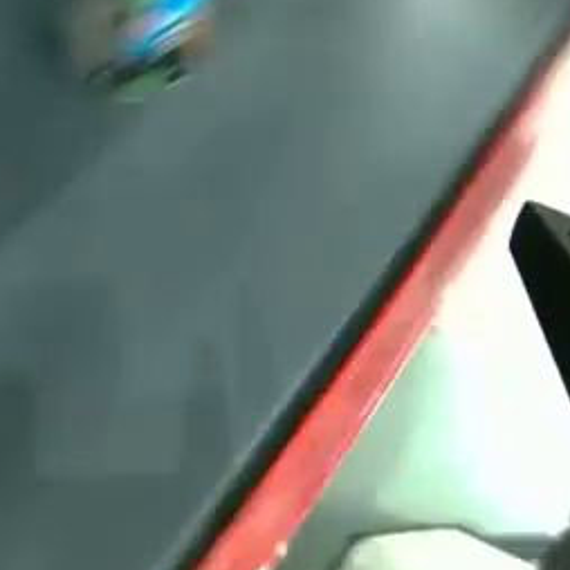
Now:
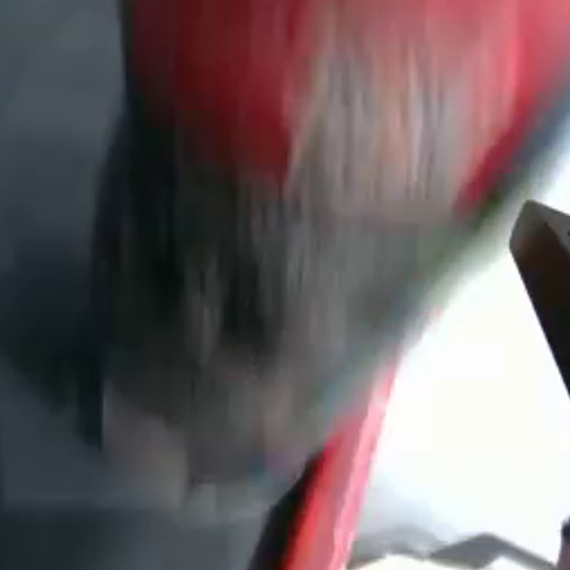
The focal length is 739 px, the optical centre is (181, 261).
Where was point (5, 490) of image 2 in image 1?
[231, 246]
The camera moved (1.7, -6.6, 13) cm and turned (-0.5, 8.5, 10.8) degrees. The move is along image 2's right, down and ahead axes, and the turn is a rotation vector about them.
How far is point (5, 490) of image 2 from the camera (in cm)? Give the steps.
Same point in image 1: (231, 246)
Lens distortion: small
Without the rotation = (231, 246) rotated by (0.5, -8.5, -10.8) degrees = (117, 241)
Disparity in y = 241 − 490 = -249 px
Pixels from centre = 241 − 261 = -20 px
Depth = (focal length × move down − pixels from centre × move ahead) ÷ disparity = (739 × (-6.6) − (-20) × 13) ÷ (-249) = (-4877.4 − (-260)) ÷ (-249) = -4617.4 ÷ (-249) = 18.5 cm
